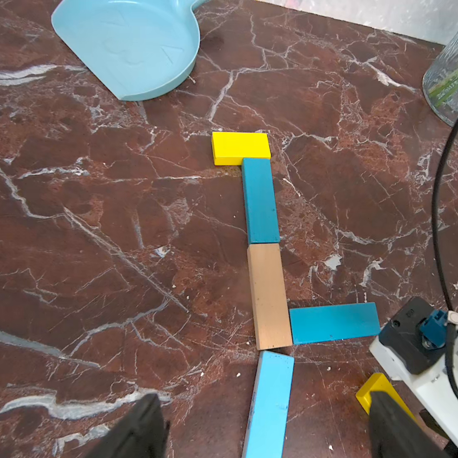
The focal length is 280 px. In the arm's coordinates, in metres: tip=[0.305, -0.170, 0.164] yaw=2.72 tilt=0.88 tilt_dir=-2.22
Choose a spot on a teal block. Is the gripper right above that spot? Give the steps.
Teal block: at (326, 323)
Where the gripper would land: (217, 383)
Gap right in the picture ≈ 0.095 m
Gap up in the picture ≈ 0.047 m
Picture right, in the arm's axes = (cos(yaw), sin(yaw)) = (cos(2.72), sin(2.72)) = (-0.912, 0.409)
Picture up, in the arm's axes = (-sin(yaw), cos(yaw)) = (-0.409, -0.912)
Move = gap right × picture right + gap up × picture up = 0.095 × (-0.912, 0.409) + 0.047 × (-0.409, -0.912) = (-0.106, -0.004) m
New position = tip + move = (0.305, -0.170) + (-0.106, -0.004) = (0.199, -0.174) m
Distance to move = √((-0.106)² + (-0.004)²) = 0.106 m
Lined up (within 0.02 m)? 0.106 ≥ 0.02, so no
